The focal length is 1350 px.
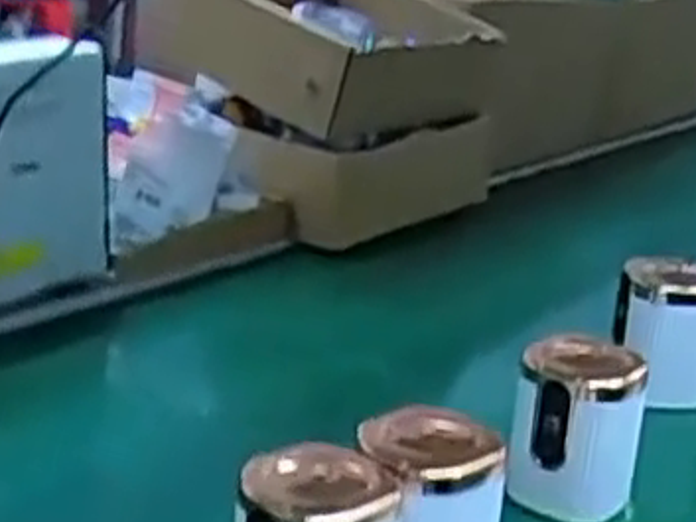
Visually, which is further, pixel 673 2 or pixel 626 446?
pixel 673 2

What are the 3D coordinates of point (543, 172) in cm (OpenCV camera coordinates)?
(18.0, -8.2, 124.4)

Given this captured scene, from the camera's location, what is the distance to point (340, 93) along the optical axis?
3.080 ft

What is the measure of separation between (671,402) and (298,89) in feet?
1.131

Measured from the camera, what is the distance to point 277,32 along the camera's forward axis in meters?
0.924

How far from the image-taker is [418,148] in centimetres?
101.0

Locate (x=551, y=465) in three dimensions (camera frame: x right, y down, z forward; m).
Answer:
(0.094, 0.095, 0.620)

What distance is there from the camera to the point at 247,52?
935mm

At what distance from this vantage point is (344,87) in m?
0.935

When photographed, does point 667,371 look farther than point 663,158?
No

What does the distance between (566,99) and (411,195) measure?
0.309 m

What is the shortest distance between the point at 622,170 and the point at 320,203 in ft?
1.846

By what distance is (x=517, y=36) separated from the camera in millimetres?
1088

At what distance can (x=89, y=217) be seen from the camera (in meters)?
0.816

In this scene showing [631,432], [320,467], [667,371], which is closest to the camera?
[320,467]

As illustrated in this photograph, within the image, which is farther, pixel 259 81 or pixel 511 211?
pixel 511 211

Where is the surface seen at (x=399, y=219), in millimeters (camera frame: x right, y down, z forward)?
(38, -31, 1000)

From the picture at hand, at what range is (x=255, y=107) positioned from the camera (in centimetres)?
96.6

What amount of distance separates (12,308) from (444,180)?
40.8cm

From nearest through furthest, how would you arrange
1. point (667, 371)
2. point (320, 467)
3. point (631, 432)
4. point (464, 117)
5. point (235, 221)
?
point (320, 467)
point (631, 432)
point (667, 371)
point (235, 221)
point (464, 117)

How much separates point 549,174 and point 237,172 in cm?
39.7

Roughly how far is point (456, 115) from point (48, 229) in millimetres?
381

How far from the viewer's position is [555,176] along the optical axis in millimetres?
1268
